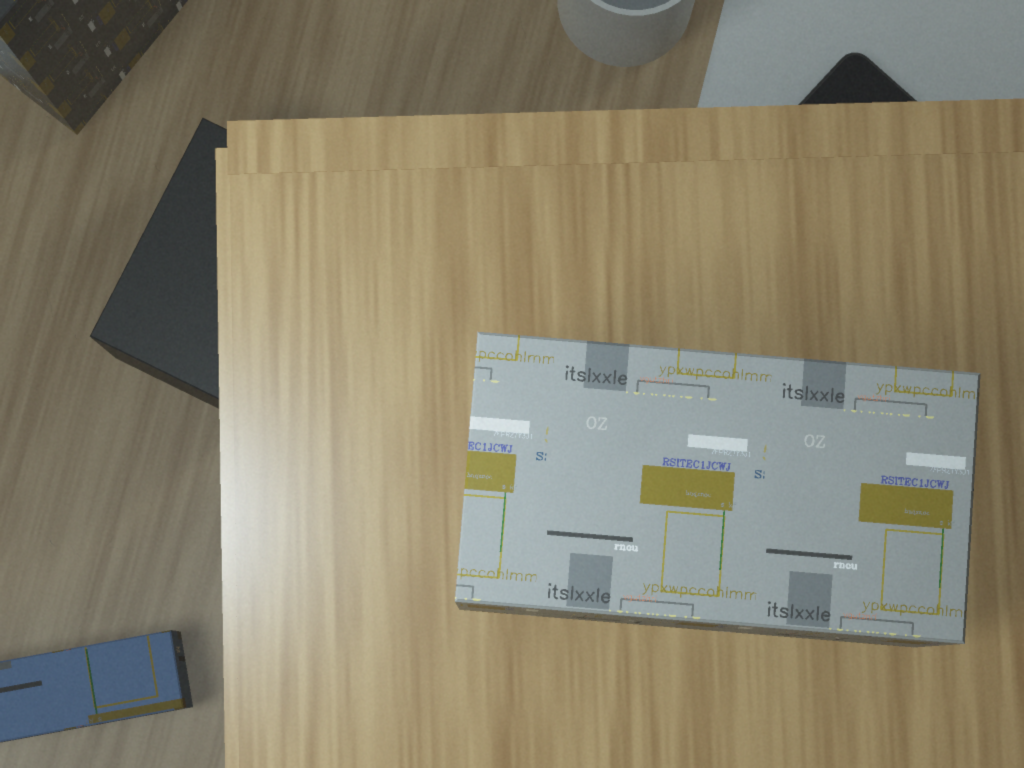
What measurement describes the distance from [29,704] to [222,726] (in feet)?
0.350

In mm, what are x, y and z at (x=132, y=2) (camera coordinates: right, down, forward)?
(-202, -203, 1262)

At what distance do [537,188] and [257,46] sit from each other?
0.676 metres

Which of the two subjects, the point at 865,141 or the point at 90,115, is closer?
the point at 865,141

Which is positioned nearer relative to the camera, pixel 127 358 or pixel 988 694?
pixel 988 694

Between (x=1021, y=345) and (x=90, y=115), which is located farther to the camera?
(x=90, y=115)

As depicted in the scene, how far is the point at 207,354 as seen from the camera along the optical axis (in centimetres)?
123.1

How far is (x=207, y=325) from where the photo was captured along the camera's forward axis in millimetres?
1233

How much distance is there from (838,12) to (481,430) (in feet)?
2.604

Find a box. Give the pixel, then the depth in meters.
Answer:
[718, 491], 0.609 meters

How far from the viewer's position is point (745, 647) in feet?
2.230

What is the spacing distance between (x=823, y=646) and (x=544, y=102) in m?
0.703

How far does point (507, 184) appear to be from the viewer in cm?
69.6

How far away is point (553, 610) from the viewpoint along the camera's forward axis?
61.1cm

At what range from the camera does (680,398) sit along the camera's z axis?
2.009 feet

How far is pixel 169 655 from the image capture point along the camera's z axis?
1.258 meters

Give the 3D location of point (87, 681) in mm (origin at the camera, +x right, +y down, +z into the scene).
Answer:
(-225, 158, 1256)

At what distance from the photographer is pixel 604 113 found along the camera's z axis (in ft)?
2.291
